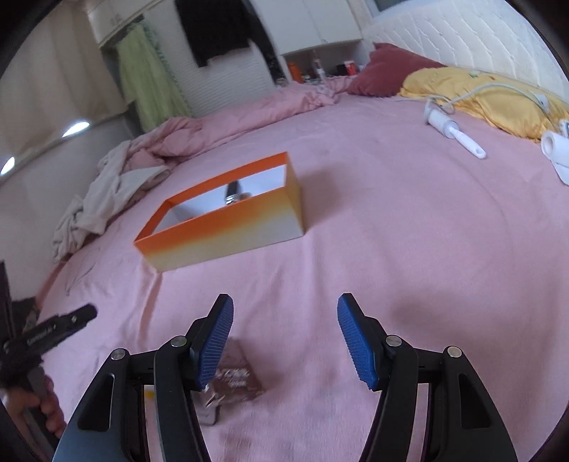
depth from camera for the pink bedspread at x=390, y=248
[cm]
Roughly 18.4 centimeters.
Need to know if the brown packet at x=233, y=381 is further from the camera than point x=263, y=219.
No
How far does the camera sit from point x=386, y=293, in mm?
Maybe 155 millimeters.
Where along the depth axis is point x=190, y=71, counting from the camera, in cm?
109.3 centimeters.
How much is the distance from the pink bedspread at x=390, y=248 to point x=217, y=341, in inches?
Looks like 6.5 inches.
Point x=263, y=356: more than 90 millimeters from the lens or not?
Yes
